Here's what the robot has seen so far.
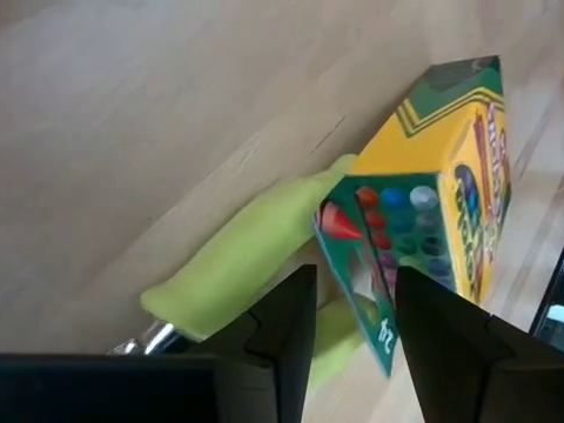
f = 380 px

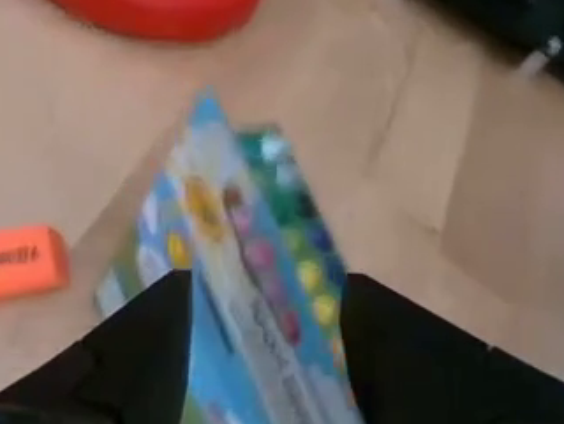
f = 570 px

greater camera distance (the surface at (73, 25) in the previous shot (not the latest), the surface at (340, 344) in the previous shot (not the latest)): the surface at (340, 344) in the previous shot (not the latest)
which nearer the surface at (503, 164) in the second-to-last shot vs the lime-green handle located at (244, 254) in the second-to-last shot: the lime-green handle located at (244, 254) in the second-to-last shot
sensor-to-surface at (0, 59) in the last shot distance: 0.23 metres
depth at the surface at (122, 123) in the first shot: 0.09 metres
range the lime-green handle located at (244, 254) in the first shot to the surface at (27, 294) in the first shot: 0.05 metres
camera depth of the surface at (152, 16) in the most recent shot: 0.26 metres
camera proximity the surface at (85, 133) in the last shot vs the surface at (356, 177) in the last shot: the surface at (85, 133) in the last shot
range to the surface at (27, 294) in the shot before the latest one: 0.08 metres
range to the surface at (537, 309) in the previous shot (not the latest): 0.35 metres
